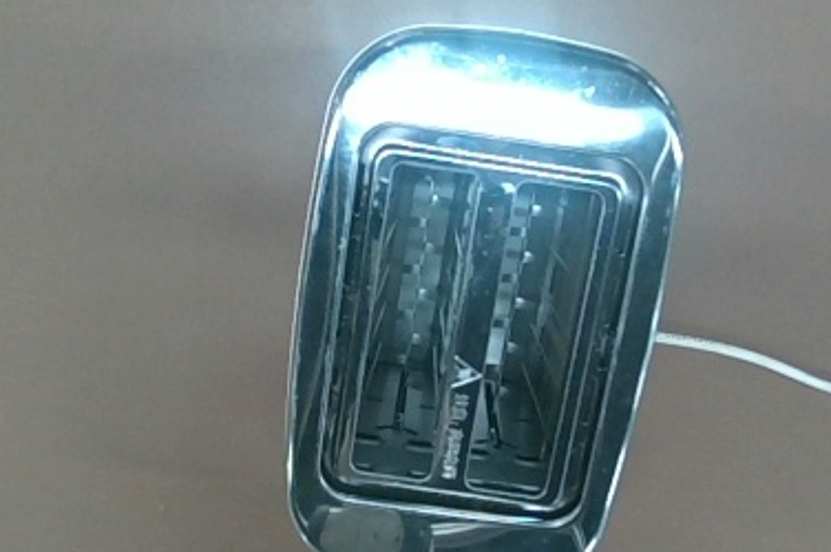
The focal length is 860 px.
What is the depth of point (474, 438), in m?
0.39
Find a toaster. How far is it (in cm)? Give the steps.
Position in the image: (480, 334)
Edges: (299, 281), (655, 337)
Size in pixels = sqrt((655 - 299)^2 + (337 - 281)^2) = 360 px
Actual size: about 15.6 cm
Depth = focal length * actual size / size in pixels = 860 * 15.6 / 360 = 37.3 cm
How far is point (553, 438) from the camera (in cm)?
38.6
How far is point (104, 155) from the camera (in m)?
0.54
